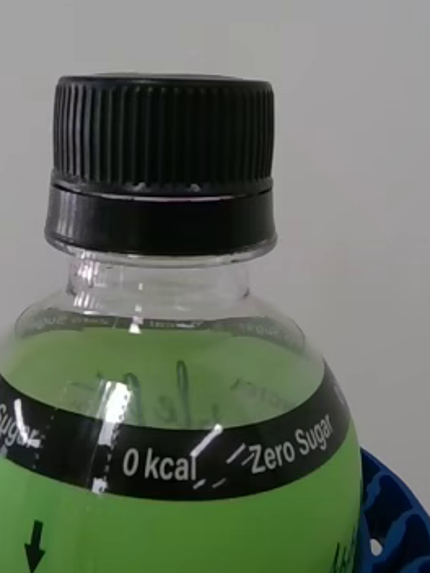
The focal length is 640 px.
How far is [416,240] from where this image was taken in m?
0.29

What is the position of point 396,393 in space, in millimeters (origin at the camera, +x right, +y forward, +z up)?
(83, 311, -49)

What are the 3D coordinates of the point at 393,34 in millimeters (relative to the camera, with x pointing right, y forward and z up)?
(76, 273, 108)

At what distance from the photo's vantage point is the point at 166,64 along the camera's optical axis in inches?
11.92

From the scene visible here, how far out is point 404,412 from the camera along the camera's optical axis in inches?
12.32

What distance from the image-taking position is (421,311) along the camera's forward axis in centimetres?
29.6

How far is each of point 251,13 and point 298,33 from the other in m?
0.02

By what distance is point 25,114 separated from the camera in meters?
0.33

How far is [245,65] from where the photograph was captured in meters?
0.29

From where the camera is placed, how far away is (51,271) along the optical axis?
1.148ft

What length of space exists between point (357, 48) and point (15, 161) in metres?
0.18

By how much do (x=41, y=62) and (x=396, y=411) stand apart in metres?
0.25

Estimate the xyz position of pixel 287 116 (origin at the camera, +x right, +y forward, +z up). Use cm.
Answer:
(3.3, 29.2, 7.8)

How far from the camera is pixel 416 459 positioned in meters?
0.32

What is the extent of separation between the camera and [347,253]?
0.30 meters
